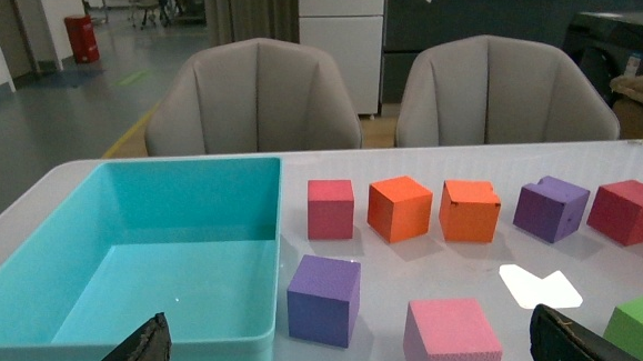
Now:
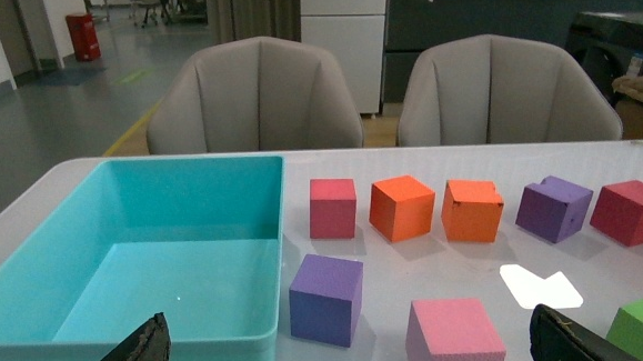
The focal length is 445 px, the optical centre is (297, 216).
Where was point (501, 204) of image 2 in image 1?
[498, 205]
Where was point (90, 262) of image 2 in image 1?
[89, 264]
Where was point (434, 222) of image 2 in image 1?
[432, 223]
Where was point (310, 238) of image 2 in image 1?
[308, 239]
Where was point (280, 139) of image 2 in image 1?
[278, 140]
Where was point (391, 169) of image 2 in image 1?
[389, 170]
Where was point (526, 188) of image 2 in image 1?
[524, 188]
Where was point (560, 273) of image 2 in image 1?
[558, 273]
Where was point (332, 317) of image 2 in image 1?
[330, 317]
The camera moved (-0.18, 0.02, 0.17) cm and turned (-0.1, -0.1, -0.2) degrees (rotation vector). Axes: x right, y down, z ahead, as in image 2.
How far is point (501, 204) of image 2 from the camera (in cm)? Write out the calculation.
Match in image 1: (498, 205)
Lens distortion: small
With the camera's turn undone = (498, 205) rotated by (0.1, 0.1, 0.2) degrees = (499, 205)
Shift in x = 499 - 501 = -2 px, too small to triangulate
Depth ≈ 53.5 cm
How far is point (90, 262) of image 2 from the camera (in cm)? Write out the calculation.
Match in image 1: (89, 264)
Lens distortion: small
With the camera's turn undone = (89, 264) rotated by (0.1, 0.1, 0.2) degrees = (90, 262)
Shift in x = 90 - 90 = 0 px, too small to triangulate
Depth ≈ 52.1 cm
